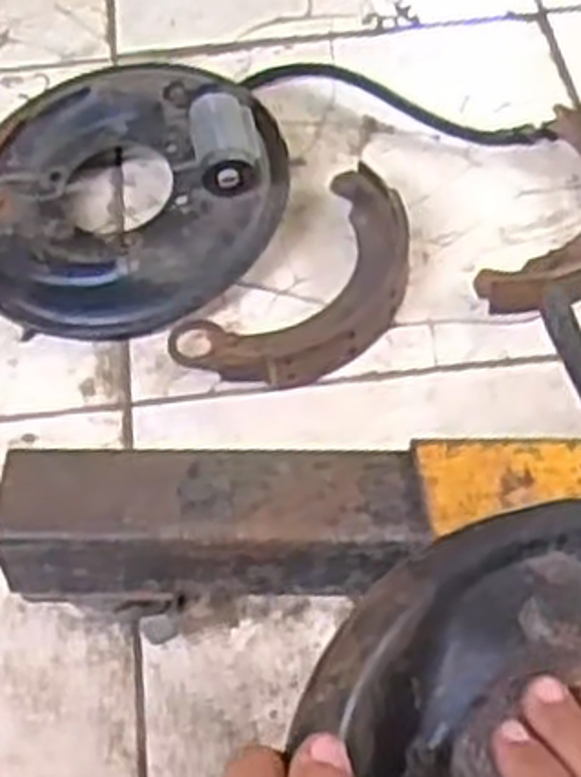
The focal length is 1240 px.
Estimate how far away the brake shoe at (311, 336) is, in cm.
95.6
